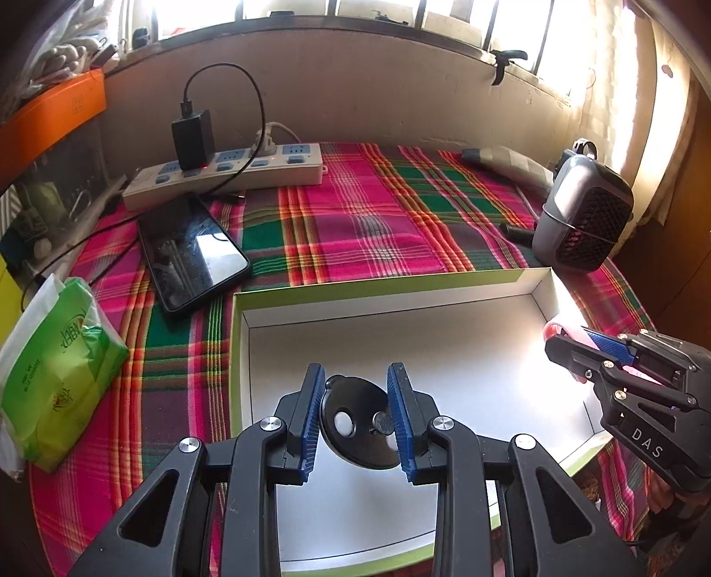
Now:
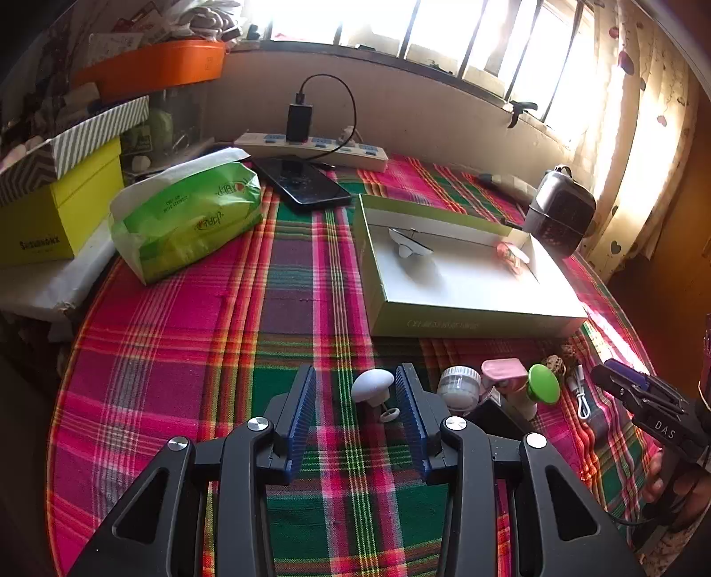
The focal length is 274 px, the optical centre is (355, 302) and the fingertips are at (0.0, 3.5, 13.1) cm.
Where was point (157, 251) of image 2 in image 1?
[36, 453]
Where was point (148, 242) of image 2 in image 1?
[25, 449]
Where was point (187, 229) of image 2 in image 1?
[48, 415]
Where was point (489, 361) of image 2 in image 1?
out of view
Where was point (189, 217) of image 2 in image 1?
[46, 396]
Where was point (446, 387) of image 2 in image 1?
out of view
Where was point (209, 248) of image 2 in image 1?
[81, 424]
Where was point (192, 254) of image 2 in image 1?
[68, 440]
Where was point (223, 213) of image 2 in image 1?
[68, 389]
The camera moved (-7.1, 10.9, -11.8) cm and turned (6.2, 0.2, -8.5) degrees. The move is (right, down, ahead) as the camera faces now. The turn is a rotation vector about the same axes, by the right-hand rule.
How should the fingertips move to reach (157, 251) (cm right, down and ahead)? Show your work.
Match in image 1: (36, 453)
Lens distortion: too large to triangulate
Depth by eye: about 16.3 cm
Right of the camera: about -14.7 cm
Down from the camera: about -3.8 cm
From the fingertips = (right, down, depth) - fingertips = (-14.7, -3.8, 16.3) - (0.0, 3.5, 13.1) = (-14.7, -7.3, 3.2) cm
Would closing now pinch that exact spot? no
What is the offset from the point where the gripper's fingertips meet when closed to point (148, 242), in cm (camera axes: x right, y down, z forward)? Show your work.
Match in image 1: (25, 449)
Lens distortion: too large to triangulate
Depth by eye: about 15.5 cm
Right of the camera: about -15.1 cm
Down from the camera: about -4.4 cm
From the fingertips = (right, down, depth) - fingertips = (-15.1, -4.4, 15.5) - (0.0, 3.5, 13.1) = (-15.1, -7.9, 2.4) cm
Would closing now pinch that exact spot? no
